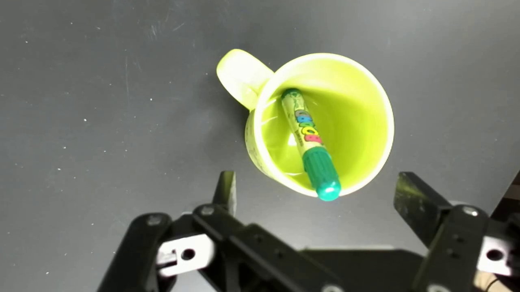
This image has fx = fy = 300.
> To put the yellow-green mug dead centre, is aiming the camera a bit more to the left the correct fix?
No.
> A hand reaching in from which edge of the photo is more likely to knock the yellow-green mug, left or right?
Right.
